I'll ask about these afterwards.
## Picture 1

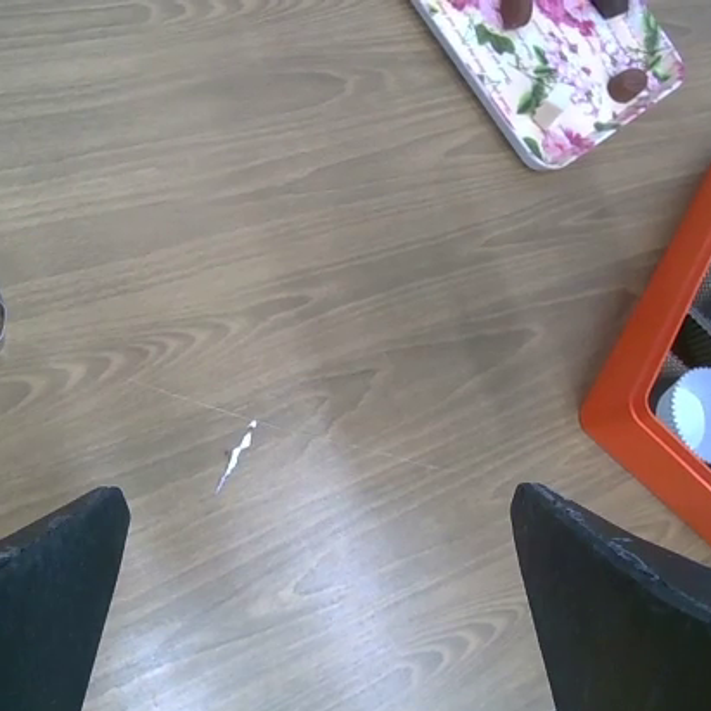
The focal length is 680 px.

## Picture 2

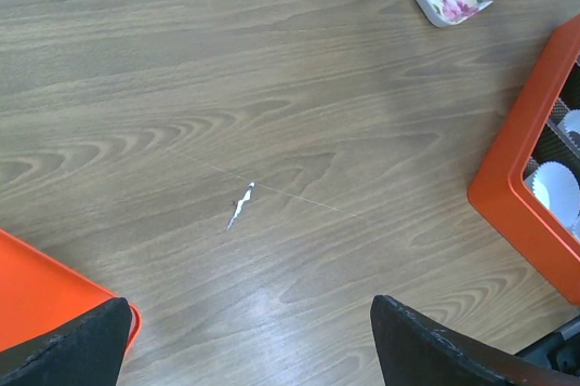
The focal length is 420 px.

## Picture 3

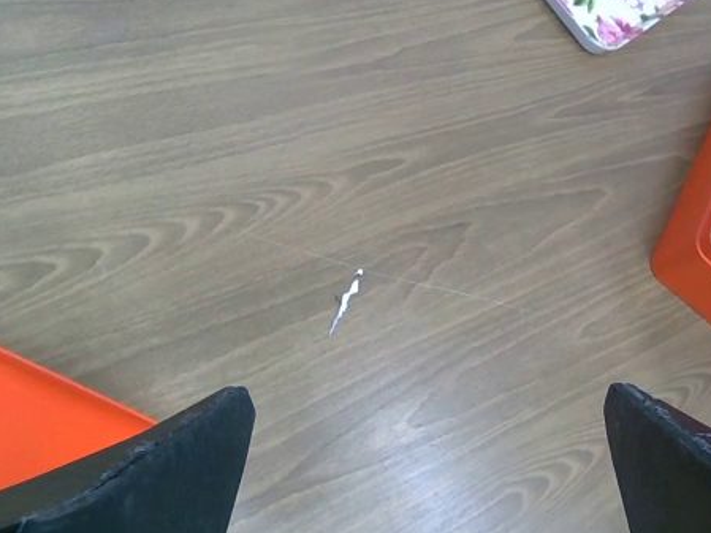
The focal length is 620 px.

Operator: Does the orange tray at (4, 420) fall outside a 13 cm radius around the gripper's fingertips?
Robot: yes
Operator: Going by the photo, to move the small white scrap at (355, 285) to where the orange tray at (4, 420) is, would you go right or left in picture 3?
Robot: left
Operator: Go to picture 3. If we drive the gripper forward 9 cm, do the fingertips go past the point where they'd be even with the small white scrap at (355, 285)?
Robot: no
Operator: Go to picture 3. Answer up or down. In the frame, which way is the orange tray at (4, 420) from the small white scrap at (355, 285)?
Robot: down
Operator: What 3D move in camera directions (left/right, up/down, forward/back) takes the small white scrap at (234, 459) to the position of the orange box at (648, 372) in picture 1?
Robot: 27.1 cm to the right, 5.5 cm up, 5.8 cm forward
